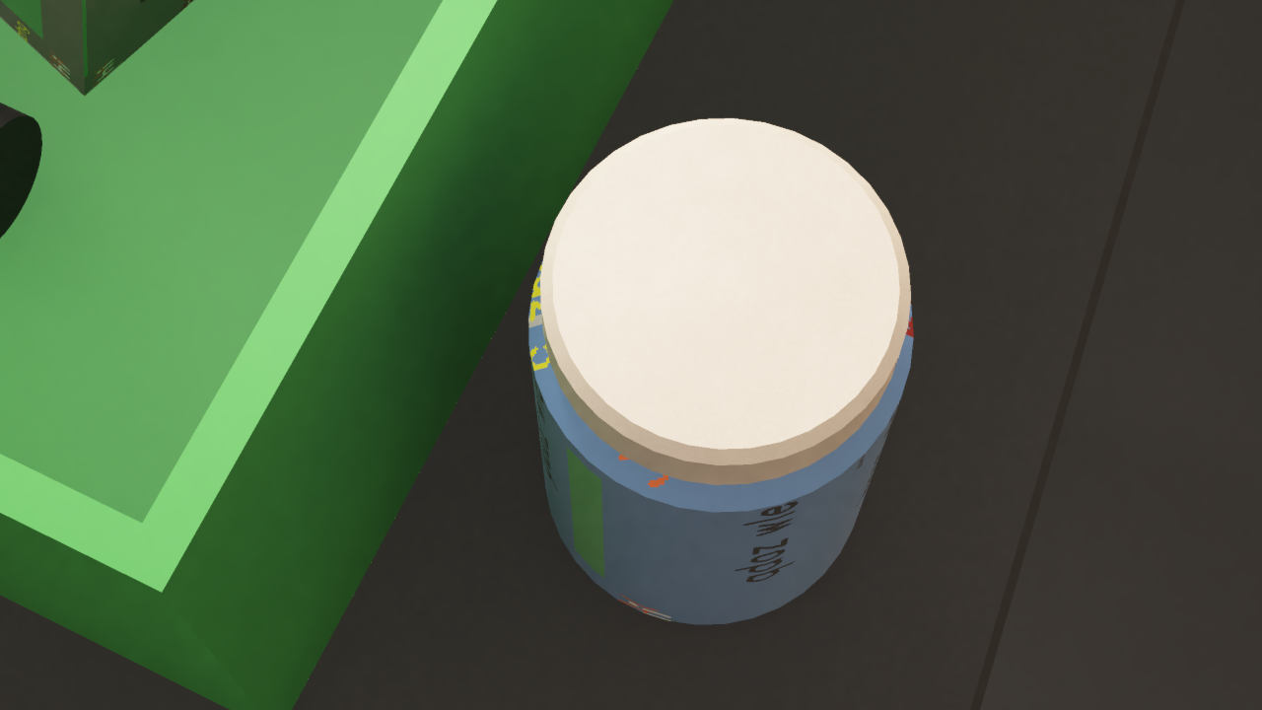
The point at x=783, y=538 is how far from the camera in centimeters? Answer in a sentence.
I'd estimate 39.4 centimeters.
how far is the point at x=664, y=473 from the jar @ x=716, y=366 in real life
Give it in centimeters. Answer in a sentence.
I'd say 2.0 centimeters.
Tell me: the point at x=1154, y=274 or the jar @ x=716, y=366, which is nearer the camera? Answer in a sentence.
The jar @ x=716, y=366 is in front.
